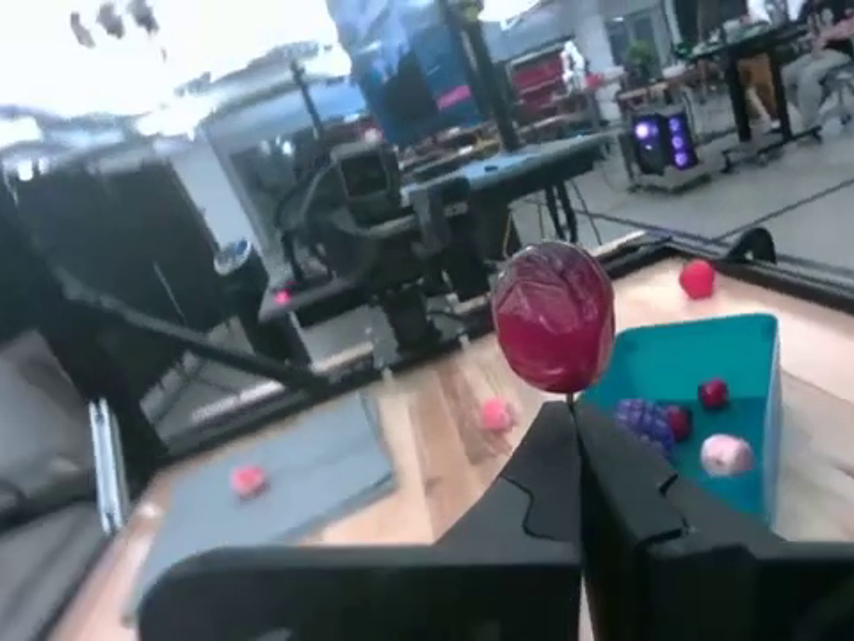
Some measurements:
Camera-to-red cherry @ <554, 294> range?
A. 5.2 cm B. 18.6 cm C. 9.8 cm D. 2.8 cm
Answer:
C
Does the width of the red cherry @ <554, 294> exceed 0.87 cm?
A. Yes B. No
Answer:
A
